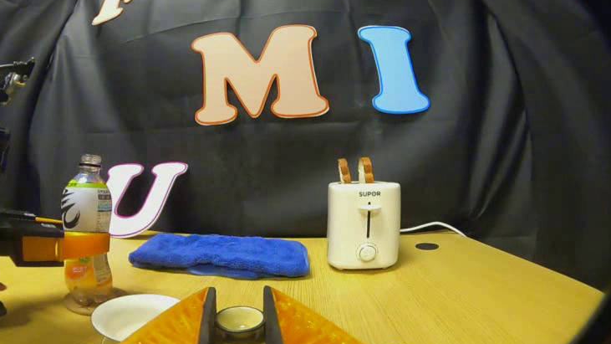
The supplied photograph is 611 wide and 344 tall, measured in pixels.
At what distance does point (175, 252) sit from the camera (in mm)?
450

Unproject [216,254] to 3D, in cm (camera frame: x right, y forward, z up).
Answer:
(-15.3, 43.5, -16.7)

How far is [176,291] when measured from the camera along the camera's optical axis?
334mm

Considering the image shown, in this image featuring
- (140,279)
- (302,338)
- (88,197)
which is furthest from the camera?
(140,279)

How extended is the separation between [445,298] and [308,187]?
0.51m

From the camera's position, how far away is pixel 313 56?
74.4cm

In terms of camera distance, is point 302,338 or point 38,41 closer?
point 302,338

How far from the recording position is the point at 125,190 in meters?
0.75

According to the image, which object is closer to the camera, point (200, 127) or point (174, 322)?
point (174, 322)

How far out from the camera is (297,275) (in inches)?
16.58

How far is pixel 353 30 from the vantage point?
28.79 inches

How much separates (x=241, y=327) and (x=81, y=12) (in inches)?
64.89

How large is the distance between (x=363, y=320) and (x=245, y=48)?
0.85 meters

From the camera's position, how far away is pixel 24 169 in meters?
0.70

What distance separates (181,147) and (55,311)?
0.66 meters

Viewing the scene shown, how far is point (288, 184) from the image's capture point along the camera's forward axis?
0.76m

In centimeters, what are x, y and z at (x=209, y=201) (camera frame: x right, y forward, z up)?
(-29.0, 77.1, -10.2)

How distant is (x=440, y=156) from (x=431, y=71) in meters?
0.28

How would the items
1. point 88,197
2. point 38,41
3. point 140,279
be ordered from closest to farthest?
point 88,197
point 140,279
point 38,41

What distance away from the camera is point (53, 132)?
2.543ft

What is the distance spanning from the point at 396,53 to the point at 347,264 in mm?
674

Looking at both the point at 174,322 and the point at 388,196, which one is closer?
the point at 174,322

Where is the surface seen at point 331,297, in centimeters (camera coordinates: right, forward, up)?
(4.7, 35.1, -20.3)
